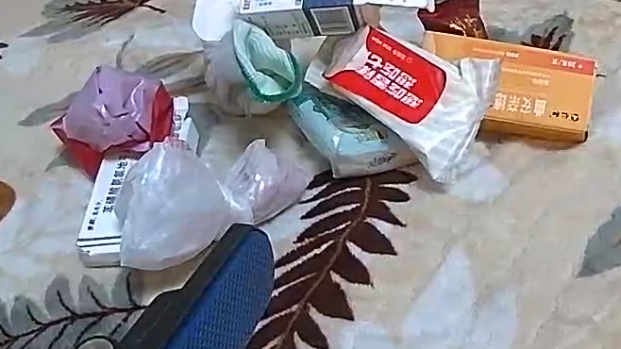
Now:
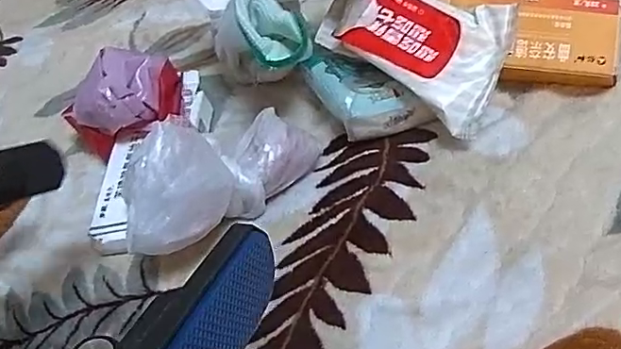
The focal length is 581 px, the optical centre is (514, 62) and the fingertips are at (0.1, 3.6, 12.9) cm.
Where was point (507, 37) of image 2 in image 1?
[489, 90]
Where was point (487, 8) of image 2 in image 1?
[471, 61]
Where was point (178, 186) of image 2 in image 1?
[177, 205]
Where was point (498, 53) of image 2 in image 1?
[479, 104]
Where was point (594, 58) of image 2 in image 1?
[567, 115]
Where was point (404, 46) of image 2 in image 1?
[391, 91]
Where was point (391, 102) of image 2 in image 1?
[375, 143]
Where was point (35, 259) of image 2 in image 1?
[18, 264]
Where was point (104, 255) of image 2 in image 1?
[90, 266]
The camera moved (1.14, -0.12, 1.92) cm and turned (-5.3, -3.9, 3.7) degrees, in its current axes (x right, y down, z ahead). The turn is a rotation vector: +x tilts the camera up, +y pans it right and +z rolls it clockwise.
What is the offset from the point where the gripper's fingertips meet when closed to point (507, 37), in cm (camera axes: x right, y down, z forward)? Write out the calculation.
Same point in image 1: (489, 90)
Lens distortion: small
Corrected for the turn = (489, 90) rotated by (5.3, 3.9, -3.7) degrees = (529, 37)
Parallax in x = 529 - 507 = 22 px
Pixels from centre = 529 - 514 = 15 px
Depth = (focal length * move right - pixels from centre * move ahead) / parallax = (581 * 1.14 - 15 * 1.92) / 22 = (662.34 - 28.8) / 22 = 633.54 / 22 = 28.8 cm
Right of the camera = (x - centre x) * depth / focal length = (507 - 514) * 28.8 / 581 = -0.3 cm
Down from the camera = (y - centre y) * depth / focal length = (37 - 62) * 28.8 / 581 = -1.2 cm
From the fingertips = (right, down, depth) - fingertips = (-0.3, -1.2, 28.8) - (0.1, 3.6, 12.9) = (-0.4, -4.8, 15.9) cm
Would the fingertips close on that exact spot? no
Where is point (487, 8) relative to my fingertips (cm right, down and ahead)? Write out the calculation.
Same point in image 1: (471, 61)
Lens distortion: small
Corrected for the turn = (471, 61) rotated by (5.3, 3.9, -3.7) degrees = (509, 9)
Parallax in x = 509 - 487 = 22 px
Pixels from centre = 509 - 514 = -5 px
Depth = (focal length * move right - pixels from centre * move ahead) / parallax = (581 * 1.14 - (-5) * 1.92) / 22 = (662.34 - (-9.6)) / 22 = 671.94 / 22 = 30.5 cm
Right of the camera = (x - centre x) * depth / focal length = (487 - 514) * 30.5 / 581 = -1.4 cm
Down from the camera = (y - centre y) * depth / focal length = (8 - 62) * 30.5 / 581 = -2.8 cm
From the fingertips = (right, down, depth) - fingertips = (-1.4, -2.8, 30.5) - (0.1, 3.6, 12.9) = (-1.5, -6.4, 17.6) cm
Would the fingertips close on that exact spot? no
